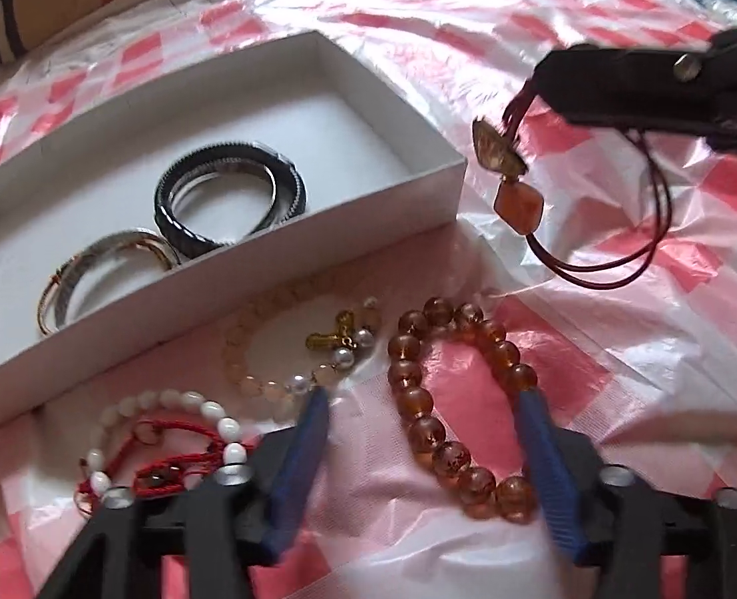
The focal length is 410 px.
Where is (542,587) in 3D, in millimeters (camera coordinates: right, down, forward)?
(45, 80, 85)

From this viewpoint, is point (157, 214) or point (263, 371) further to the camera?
point (157, 214)

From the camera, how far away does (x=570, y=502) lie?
67 millimetres

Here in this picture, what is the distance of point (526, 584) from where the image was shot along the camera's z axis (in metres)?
0.087

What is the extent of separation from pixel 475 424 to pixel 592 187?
0.138 metres

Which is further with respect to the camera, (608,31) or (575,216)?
(608,31)

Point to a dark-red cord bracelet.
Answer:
(557,205)

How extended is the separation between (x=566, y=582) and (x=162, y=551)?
0.102 meters

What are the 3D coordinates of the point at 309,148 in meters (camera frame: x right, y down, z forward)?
(-0.035, -0.084, 0.219)

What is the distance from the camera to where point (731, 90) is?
47 millimetres

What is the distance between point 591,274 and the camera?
6.03 inches

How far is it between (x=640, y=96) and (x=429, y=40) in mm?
262

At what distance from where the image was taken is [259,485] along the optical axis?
0.080 meters

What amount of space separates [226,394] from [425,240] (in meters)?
0.105

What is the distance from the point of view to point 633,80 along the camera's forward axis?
2.59 inches

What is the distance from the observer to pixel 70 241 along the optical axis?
0.191 metres

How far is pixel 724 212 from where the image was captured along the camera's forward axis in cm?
16.7

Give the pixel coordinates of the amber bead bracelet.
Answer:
(457, 398)

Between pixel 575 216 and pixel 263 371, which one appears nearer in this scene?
pixel 263 371
